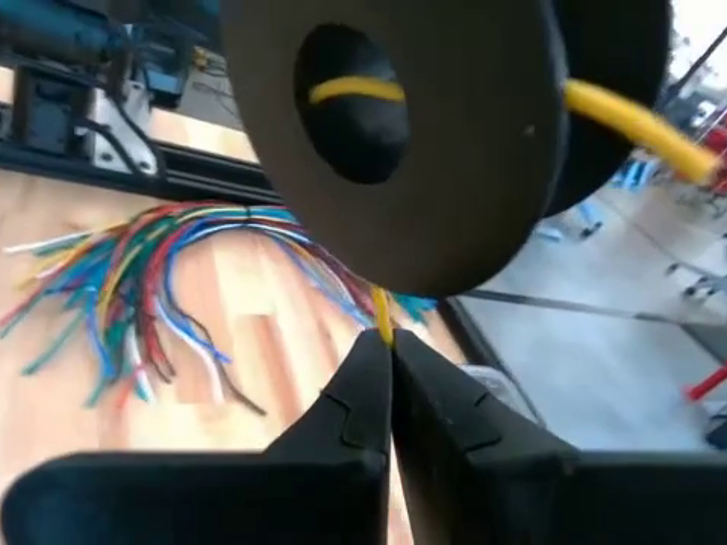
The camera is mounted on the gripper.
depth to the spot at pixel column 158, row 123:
51.1 cm
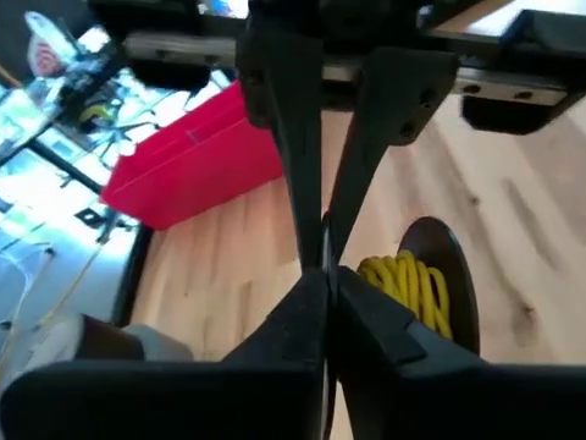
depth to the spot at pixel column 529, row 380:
3.4 cm
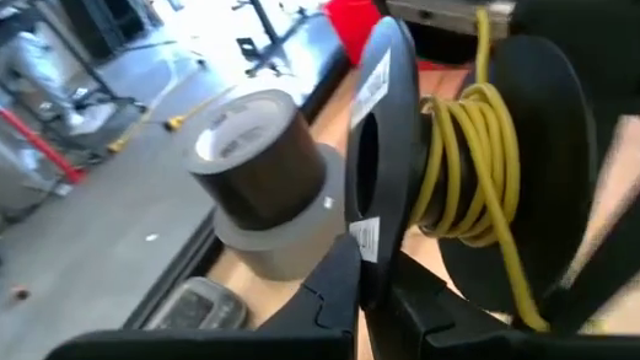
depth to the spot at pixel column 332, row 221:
34.0 cm
